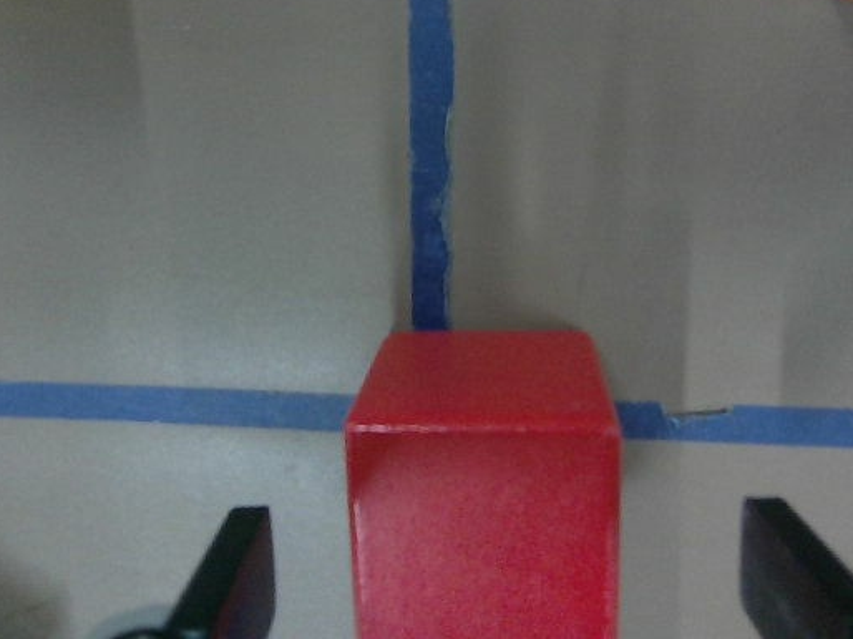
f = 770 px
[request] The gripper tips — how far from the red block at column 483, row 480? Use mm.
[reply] 29 mm.
